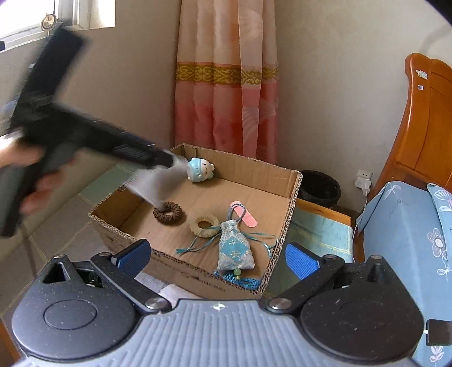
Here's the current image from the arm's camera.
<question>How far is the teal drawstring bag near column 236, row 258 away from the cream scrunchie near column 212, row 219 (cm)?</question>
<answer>About 7.7 centimeters, straight-line.</answer>
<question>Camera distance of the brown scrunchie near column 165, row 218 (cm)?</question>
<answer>Depth: 32.7 centimeters.</answer>
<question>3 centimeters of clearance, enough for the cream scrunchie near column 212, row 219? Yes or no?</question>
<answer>no</answer>
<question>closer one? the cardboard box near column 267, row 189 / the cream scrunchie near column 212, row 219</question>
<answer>The cream scrunchie, I think.</answer>
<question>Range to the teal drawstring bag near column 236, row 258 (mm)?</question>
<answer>It's about 266 millimeters away.</answer>
